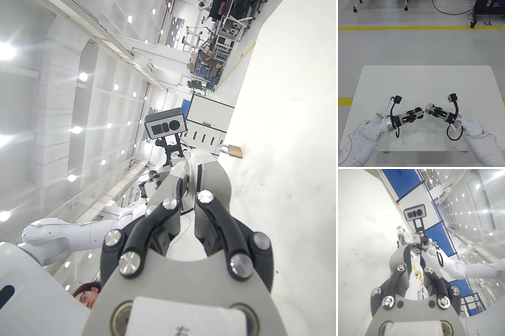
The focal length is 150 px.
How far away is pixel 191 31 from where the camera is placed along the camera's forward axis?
5562 mm

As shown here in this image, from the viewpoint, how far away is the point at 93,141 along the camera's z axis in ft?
15.98

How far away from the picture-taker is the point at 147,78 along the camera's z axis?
6.25 meters

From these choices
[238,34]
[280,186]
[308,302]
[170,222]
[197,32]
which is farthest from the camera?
[197,32]

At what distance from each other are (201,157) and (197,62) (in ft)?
21.11

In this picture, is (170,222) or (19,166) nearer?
(170,222)

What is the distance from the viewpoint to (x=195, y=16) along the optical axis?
206.88 inches

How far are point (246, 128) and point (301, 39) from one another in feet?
0.69

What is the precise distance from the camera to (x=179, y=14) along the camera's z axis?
5367 millimetres

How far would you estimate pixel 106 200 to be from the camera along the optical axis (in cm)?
590.9

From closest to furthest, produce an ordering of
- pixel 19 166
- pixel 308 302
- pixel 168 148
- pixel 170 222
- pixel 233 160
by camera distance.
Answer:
pixel 170 222
pixel 308 302
pixel 168 148
pixel 233 160
pixel 19 166

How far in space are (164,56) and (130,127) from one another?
3.05 m

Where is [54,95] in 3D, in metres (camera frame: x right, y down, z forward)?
(-2.425, -1.545, 3.223)

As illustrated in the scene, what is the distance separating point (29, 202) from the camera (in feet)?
11.44

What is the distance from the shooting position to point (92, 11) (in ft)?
9.96

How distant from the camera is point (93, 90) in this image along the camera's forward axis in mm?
4181

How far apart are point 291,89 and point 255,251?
306 millimetres

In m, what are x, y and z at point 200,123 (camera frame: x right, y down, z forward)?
(0.572, -0.752, 2.498)

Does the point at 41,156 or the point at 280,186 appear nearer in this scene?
the point at 280,186

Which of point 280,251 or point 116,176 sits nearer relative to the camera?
point 280,251

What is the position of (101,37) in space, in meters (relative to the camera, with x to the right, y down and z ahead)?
(-1.583, -3.128, 3.445)

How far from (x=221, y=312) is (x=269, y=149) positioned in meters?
0.29

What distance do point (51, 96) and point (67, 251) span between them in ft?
12.60
